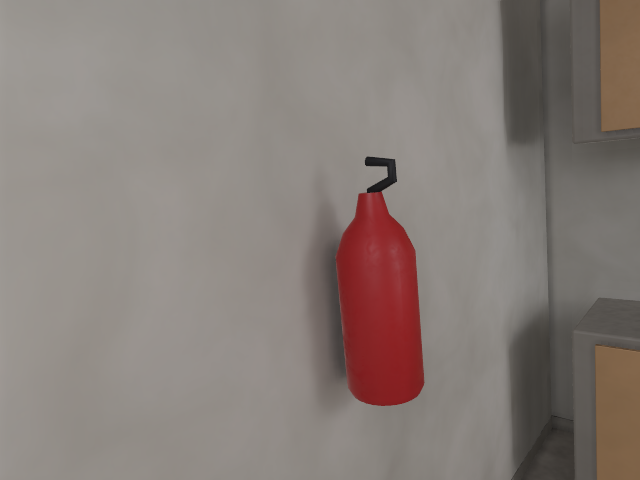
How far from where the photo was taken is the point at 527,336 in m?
2.647

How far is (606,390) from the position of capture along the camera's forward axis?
82.90 inches

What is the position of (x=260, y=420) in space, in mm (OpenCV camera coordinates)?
(-143, 435, 1128)

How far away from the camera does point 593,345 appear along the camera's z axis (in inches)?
83.76

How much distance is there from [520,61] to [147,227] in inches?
90.01

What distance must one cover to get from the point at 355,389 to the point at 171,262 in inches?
23.44

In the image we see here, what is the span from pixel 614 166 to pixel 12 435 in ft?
9.537

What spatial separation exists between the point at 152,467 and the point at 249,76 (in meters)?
0.855

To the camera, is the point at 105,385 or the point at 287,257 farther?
the point at 287,257

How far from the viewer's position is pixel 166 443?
0.938 metres

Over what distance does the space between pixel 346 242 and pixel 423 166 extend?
66.5 cm

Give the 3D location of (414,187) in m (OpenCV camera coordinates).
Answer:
(0.335, -0.186, 1.659)

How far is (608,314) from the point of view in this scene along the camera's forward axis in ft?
7.646

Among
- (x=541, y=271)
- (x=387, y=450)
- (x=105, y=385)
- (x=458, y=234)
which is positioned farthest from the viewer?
(x=541, y=271)

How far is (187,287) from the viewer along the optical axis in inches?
38.09

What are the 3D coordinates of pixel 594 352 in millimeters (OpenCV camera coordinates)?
(1249, 512, 2130)

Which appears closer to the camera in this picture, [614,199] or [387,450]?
[387,450]

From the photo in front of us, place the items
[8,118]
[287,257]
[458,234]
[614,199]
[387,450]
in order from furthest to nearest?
[614,199], [458,234], [387,450], [287,257], [8,118]

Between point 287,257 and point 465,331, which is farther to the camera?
point 465,331

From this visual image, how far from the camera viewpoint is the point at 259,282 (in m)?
1.117

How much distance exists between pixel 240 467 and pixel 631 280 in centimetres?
250.0

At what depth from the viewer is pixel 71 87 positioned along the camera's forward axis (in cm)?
78.9

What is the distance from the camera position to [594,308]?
2436mm
